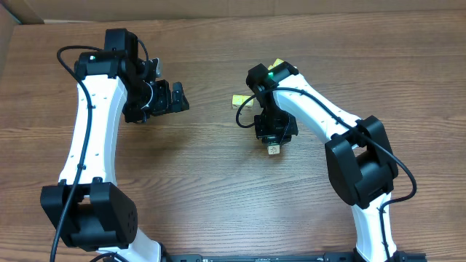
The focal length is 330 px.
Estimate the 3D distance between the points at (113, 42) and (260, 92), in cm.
29.0
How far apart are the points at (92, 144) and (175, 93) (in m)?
0.28
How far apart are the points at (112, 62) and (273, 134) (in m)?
0.41
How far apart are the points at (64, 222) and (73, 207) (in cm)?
4.3
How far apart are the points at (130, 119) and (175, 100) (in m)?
0.12
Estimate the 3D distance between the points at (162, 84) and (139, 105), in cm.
7.0
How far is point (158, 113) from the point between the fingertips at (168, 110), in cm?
9.0
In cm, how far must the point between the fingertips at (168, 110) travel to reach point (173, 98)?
9.5
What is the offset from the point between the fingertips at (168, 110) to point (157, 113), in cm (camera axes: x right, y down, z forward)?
-0.5, 1.0, -9.4
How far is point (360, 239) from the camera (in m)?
0.65
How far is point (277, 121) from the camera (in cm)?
76.2
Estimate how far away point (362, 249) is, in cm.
66.2
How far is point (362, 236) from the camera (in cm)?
63.5
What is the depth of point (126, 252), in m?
0.54
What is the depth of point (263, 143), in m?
0.82
